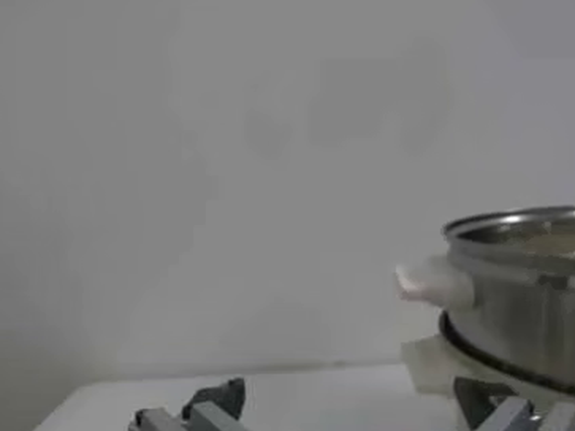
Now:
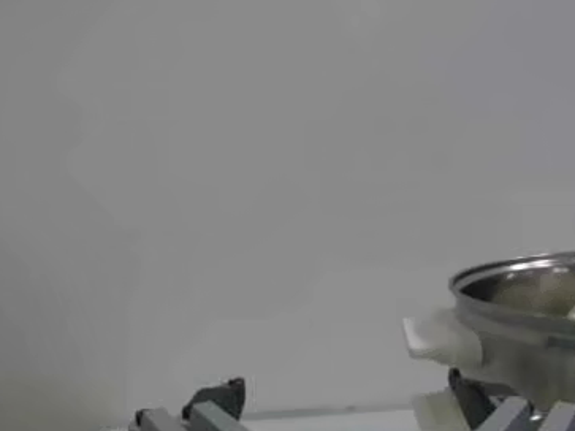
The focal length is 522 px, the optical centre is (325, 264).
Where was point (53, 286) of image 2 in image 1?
[40, 238]
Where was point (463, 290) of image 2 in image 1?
[457, 236]
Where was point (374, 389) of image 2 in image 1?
[362, 345]
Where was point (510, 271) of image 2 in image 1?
[503, 223]
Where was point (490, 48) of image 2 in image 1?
[487, 2]
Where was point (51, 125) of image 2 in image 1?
[36, 72]
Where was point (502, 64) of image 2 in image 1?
[500, 19]
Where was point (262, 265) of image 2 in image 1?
[252, 220]
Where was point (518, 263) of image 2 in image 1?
[511, 216]
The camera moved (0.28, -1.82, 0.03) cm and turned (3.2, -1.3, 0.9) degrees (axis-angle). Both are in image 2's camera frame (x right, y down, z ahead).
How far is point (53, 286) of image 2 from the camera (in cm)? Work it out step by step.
Match in image 1: (40, 238)
Lens distortion: small
Corrected for the turn = (40, 238) rotated by (-3.2, 1.3, -0.9) degrees = (55, 272)
Disparity in y = 272 − 286 = -14 px
Pixels from centre = 272 − 264 = 8 px
Depth = (focal length × move down − pixels from centre × move ahead) / disparity = (522 × (-1.82) − 8 × 0.03) / (-14) = (-950.04 − 0.24) / (-14) = -950.28 / (-14) = 67.9 cm
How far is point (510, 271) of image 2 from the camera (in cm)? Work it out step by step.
Match in image 1: (503, 223)
Lens distortion: small
Corrected for the turn = (503, 223) rotated by (-3.2, 1.3, -0.9) degrees = (515, 249)
Disparity in y = 249 − 271 = -22 px
Pixels from centre = 249 − 264 = -15 px
Depth = (focal length × move down − pixels from centre × move ahead) / disparity = (522 × (-1.82) − (-15) × 0.03) / (-22) = (-950.04 − (-0.45)) / (-22) = -949.59 / (-22) = 43.2 cm
